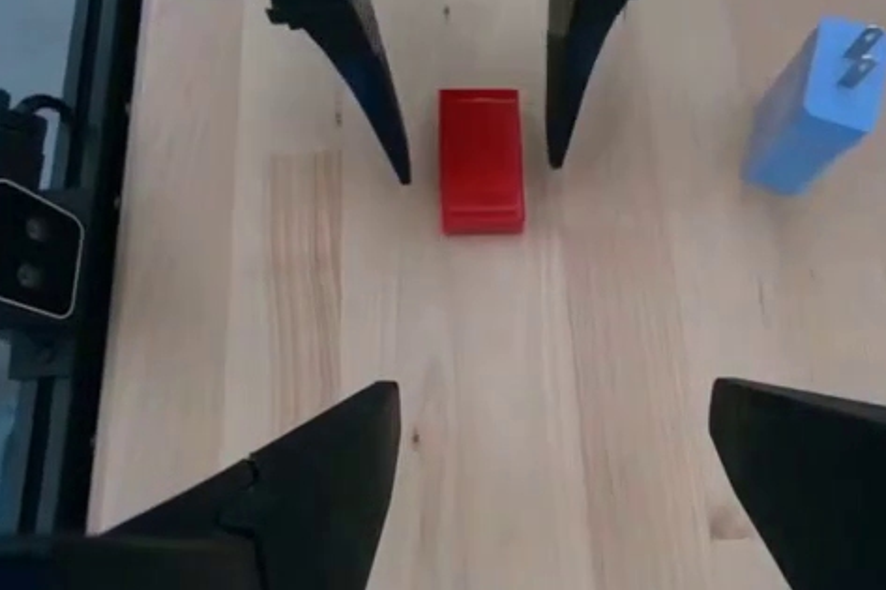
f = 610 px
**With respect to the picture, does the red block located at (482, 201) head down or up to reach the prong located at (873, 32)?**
up

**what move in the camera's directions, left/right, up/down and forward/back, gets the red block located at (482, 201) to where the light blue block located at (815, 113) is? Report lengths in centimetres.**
right: 12.3, up: 2.8, back: 2.8

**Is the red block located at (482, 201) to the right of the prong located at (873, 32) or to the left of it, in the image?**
left

